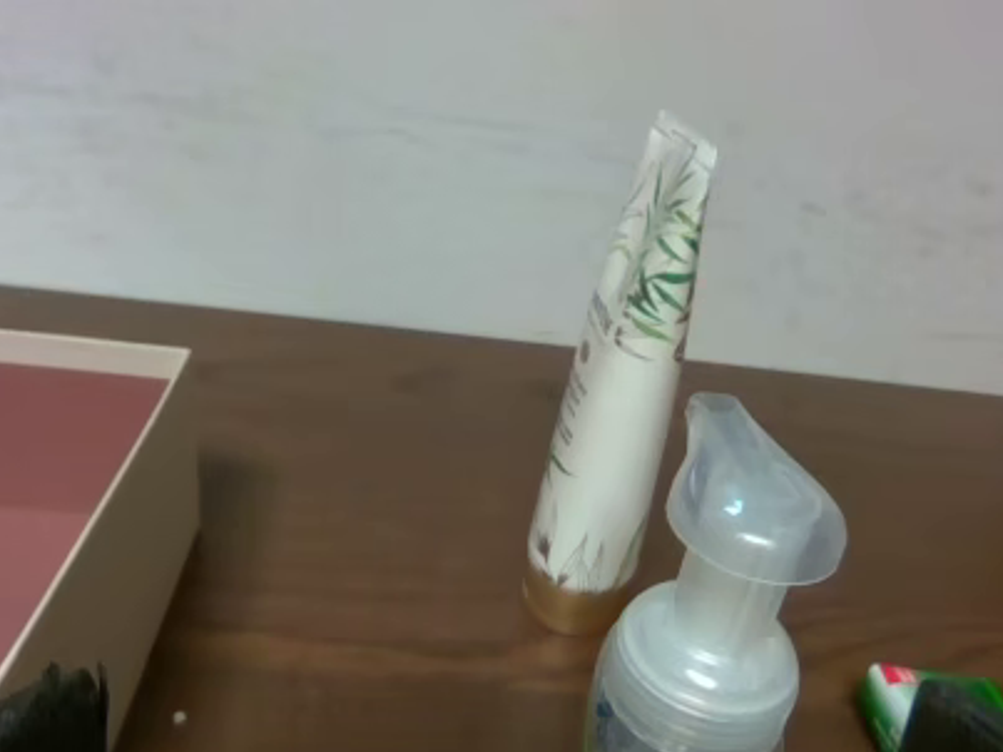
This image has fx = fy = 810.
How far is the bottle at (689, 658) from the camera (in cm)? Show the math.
True size ≈ 4.1 cm
Opposite edges: (609, 638), (797, 686)
Size in pixels = sqrt((797 - 609)^2 + (686 - 638)^2) = 194 px
Distance = focal length * true size / size in pixels = 810 * 4.1 / 194 = 17.1 cm
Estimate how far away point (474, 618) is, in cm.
35.4
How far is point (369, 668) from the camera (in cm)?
32.2
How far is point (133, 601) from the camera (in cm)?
27.9
